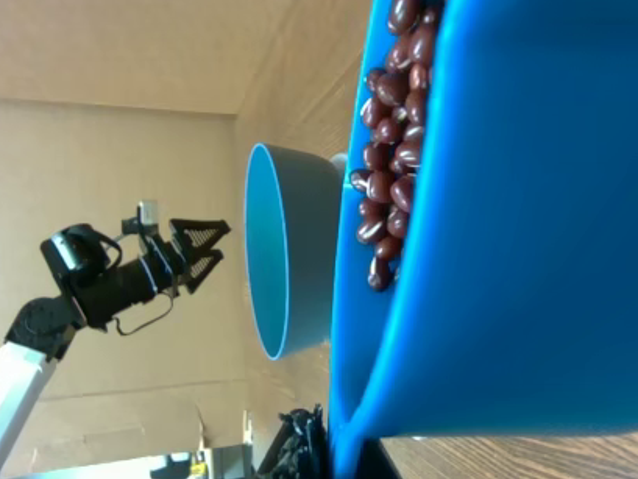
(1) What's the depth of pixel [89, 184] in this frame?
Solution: About 113.2 cm.
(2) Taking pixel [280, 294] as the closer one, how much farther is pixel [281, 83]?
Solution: I'd say 32.1 cm.
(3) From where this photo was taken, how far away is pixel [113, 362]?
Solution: 112.9 cm.
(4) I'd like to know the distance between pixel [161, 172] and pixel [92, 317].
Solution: About 58.6 cm.
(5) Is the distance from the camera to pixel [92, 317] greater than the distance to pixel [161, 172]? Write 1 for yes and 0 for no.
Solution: 0
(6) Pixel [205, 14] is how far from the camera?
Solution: I'd say 84.6 cm.
